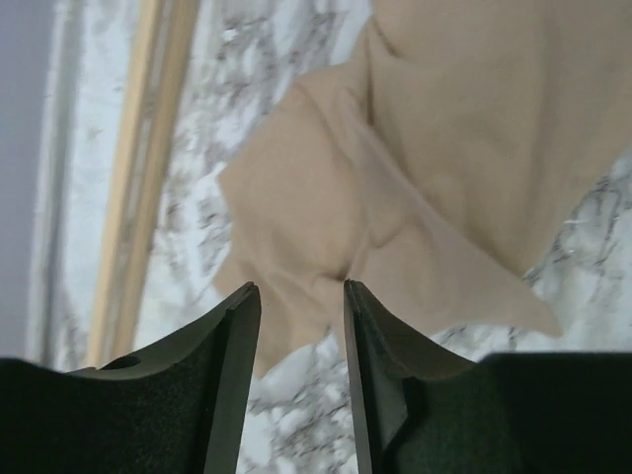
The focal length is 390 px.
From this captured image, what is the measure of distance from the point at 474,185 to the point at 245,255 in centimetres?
16.8

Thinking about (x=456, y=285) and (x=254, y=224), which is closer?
(x=456, y=285)

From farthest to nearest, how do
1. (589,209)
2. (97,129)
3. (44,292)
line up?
(44,292)
(97,129)
(589,209)

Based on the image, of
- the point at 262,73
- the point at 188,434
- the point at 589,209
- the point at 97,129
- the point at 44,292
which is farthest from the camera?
the point at 44,292

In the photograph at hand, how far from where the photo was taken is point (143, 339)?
0.377 meters

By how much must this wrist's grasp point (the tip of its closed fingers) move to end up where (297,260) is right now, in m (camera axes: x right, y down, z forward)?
(-0.008, -0.006, 0.119)

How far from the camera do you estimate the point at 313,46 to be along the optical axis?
26.7 cm

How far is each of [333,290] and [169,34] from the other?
0.218 meters

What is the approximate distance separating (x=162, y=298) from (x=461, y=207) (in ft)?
0.936

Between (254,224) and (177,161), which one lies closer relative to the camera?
(254,224)

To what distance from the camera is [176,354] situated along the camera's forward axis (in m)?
0.079

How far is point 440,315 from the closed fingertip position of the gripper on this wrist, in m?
0.090

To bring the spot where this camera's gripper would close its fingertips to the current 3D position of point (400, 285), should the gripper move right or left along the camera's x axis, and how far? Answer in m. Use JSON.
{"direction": "right", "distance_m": 0.050}

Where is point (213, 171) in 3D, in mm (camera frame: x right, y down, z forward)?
(-86, -57, 313)

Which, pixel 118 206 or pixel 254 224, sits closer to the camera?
pixel 254 224

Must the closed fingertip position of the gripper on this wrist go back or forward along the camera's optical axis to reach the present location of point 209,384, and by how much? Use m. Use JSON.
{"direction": "back", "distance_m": 0.071}

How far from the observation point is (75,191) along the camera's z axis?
0.370 meters

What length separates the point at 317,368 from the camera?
1.039 feet

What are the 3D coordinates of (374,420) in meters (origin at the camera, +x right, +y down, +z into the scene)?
(0.011, 0.034, 0.074)

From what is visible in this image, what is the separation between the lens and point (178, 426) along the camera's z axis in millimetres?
61

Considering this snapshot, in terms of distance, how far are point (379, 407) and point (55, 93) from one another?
424 mm

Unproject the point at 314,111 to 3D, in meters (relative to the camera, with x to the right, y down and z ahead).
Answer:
(-0.003, -0.083, 0.244)

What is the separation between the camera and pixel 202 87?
0.301 m

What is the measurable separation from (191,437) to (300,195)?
0.669ft

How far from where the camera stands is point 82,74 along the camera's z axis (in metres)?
0.340

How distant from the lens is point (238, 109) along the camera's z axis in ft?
0.967

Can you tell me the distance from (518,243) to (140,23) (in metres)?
0.271
